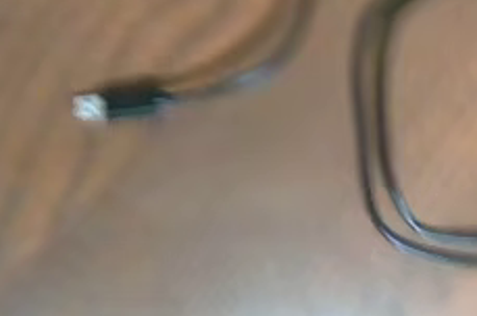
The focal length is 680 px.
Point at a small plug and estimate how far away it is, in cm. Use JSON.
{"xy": [138, 98], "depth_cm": 34.1}
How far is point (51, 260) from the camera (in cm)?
33.9
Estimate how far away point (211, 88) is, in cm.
34.9
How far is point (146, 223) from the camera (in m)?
0.346
